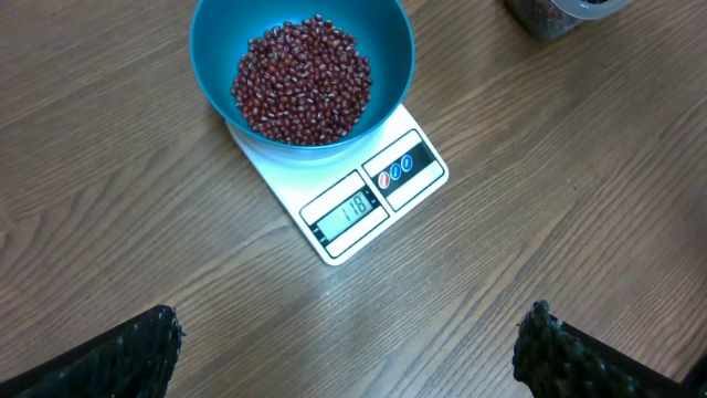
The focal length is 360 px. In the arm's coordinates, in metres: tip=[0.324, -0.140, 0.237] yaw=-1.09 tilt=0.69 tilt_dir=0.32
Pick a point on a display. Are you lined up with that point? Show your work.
Display: pixel (355, 208)
Going straight down, the gripper lands at: (318, 294)
Offset right in the image ~ 0.030 m
Offset up in the image ~ 0.078 m
Image right, in the arm's axes = (cos(yaw), sin(yaw)) = (cos(-1.09), sin(-1.09)) = (0.462, -0.887)
Image up, in the arm's axes = (-sin(yaw), cos(yaw)) = (0.887, 0.462)
Move = offset right * image right + offset up * image up = 0.030 * (0.462, -0.887) + 0.078 * (0.887, 0.462) = (0.083, 0.009) m
Goal = tip + move = (0.324, -0.140) + (0.083, 0.009) = (0.407, -0.131) m
Length of the move = sqrt(0.083**2 + 0.009**2) = 0.083 m
Lined up (within 0.02 m)? 0.083 >= 0.02, so no
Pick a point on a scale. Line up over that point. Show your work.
Scale: pixel (347, 188)
Going straight down, the gripper lands at: (318, 294)
Offset right in the image ~ 0.023 m
Offset up in the image ~ 0.096 m
Image right, in the arm's axes = (cos(yaw), sin(yaw)) = (cos(-1.09), sin(-1.09)) = (0.462, -0.887)
Image up, in the arm's axes = (-sin(yaw), cos(yaw)) = (0.887, 0.462)
Move = offset right * image right + offset up * image up = 0.023 * (0.462, -0.887) + 0.096 * (0.887, 0.462) = (0.096, 0.024) m
Goal = tip + move = (0.324, -0.140) + (0.096, 0.024) = (0.420, -0.116) m
Length of the move = sqrt(0.096**2 + 0.024**2) = 0.099 m
Lined up before moving (within 0.02 m)? 0.099 >= 0.02, so no
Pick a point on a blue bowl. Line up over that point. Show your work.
Blue bowl: pixel (232, 21)
Going straight down, the gripper lands at: (318, 294)
Offset right in the image ~ -0.081 m
Offset up in the image ~ 0.221 m
Image right, in the arm's axes = (cos(yaw), sin(yaw)) = (cos(-1.09), sin(-1.09)) = (0.462, -0.887)
Image up, in the arm's axes = (-sin(yaw), cos(yaw)) = (0.887, 0.462)
Move = offset right * image right + offset up * image up = -0.081 * (0.462, -0.887) + 0.221 * (0.887, 0.462) = (0.159, 0.174) m
Goal = tip + move = (0.324, -0.140) + (0.159, 0.174) = (0.483, 0.034) m
Length of the move = sqrt(0.159**2 + 0.174**2) = 0.236 m
Lined up before moving (within 0.02 m)? 0.236 >= 0.02, so no
